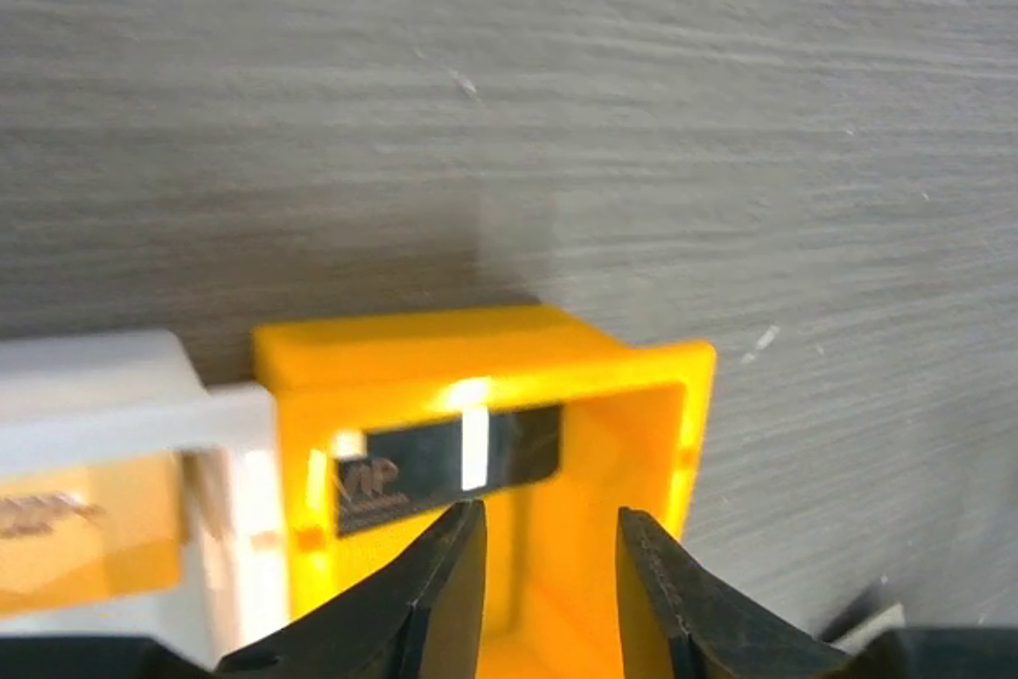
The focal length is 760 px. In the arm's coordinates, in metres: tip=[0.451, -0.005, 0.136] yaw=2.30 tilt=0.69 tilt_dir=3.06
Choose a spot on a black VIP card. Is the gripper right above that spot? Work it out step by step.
Black VIP card: pixel (404, 480)
Where the gripper would land: (358, 349)
Gap right in the picture ≈ 0.002 m
Gap up in the picture ≈ -0.035 m
Picture right, in the arm's axes = (cos(yaw), sin(yaw)) = (cos(2.30), sin(2.30)) = (-0.666, 0.746)
Picture up, in the arm's axes = (-sin(yaw), cos(yaw)) = (-0.746, -0.666)
Move = gap right × picture right + gap up × picture up = 0.002 × (-0.666, 0.746) + (-0.035) × (-0.746, -0.666) = (0.025, 0.025) m
New position = tip + move = (0.451, -0.005) + (0.025, 0.025) = (0.476, 0.020) m
Distance to move = √(0.025² + 0.025²) = 0.035 m
Lined up (within 0.02 m)? 0.035 ≥ 0.02, so no
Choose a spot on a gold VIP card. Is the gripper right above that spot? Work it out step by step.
Gold VIP card: pixel (58, 540)
Where the gripper would land: (358, 349)
Gap right in the picture ≈ -0.089 m
Gap up in the picture ≈ -0.023 m
Picture right, in the arm's axes = (cos(yaw), sin(yaw)) = (cos(2.30), sin(2.30)) = (-0.666, 0.746)
Picture up, in the arm's axes = (-sin(yaw), cos(yaw)) = (-0.746, -0.666)
Move = gap right × picture right + gap up × picture up = -0.089 × (-0.666, 0.746) + (-0.023) × (-0.746, -0.666) = (0.076, -0.051) m
New position = tip + move = (0.451, -0.005) + (0.076, -0.051) = (0.527, -0.056) m
Distance to move = √(0.076² + (-0.051)²) = 0.092 m
Lined up (within 0.02 m)? 0.092 ≥ 0.02, so no
